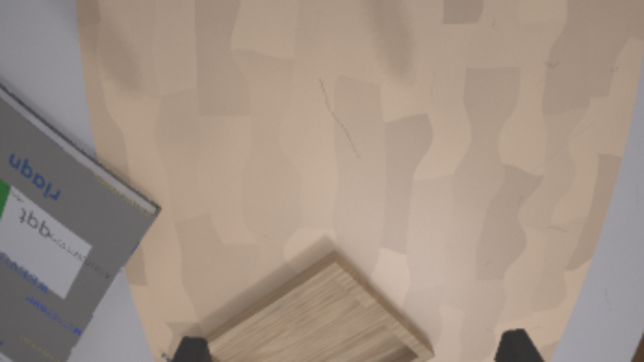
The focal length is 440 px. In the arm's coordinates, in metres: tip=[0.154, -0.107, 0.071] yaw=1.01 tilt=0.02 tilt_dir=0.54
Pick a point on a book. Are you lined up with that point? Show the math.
Book: at (15, 225)
Spot straight below the gripper: (343, 224)
Error right in the picture: about -0.193 m
Error up in the picture: about 0.005 m
Picture right, in the arm's axes = (cos(yaw), sin(yaw)) = (cos(1.01), sin(1.01)) = (0.532, 0.847)
Picture up, in the arm's axes = (-sin(yaw), cos(yaw)) = (-0.847, 0.532)
Move = error right * picture right + error up * picture up = -0.193 * (0.532, 0.847) + 0.005 * (-0.847, 0.532) = (-0.107, -0.161) m
Goal = tip + move = (0.154, -0.107) + (-0.107, -0.161) = (0.047, -0.268) m
Length of the move = sqrt((-0.107)^2 + (-0.161)^2) = 0.193 m
Lined up (within 0.02 m)? 0.193 >= 0.02, so no
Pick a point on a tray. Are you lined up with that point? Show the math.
Tray: at (316, 344)
Spot straight below the gripper: (343, 224)
Error right in the picture: about -0.017 m
Error up in the picture: about -0.086 m
Picture right, in the arm's axes = (cos(yaw), sin(yaw)) = (cos(1.01), sin(1.01)) = (0.532, 0.847)
Picture up, in the arm's axes = (-sin(yaw), cos(yaw)) = (-0.847, 0.532)
Move = error right * picture right + error up * picture up = -0.017 * (0.532, 0.847) + (-0.086) * (-0.847, 0.532) = (0.064, -0.060) m
Goal = tip + move = (0.154, -0.107) + (0.064, -0.060) = (0.218, -0.167) m
Length of the move = sqrt(0.064^2 + (-0.060)^2) = 0.088 m
Lined up (within 0.02 m)? 0.088 >= 0.02, so no
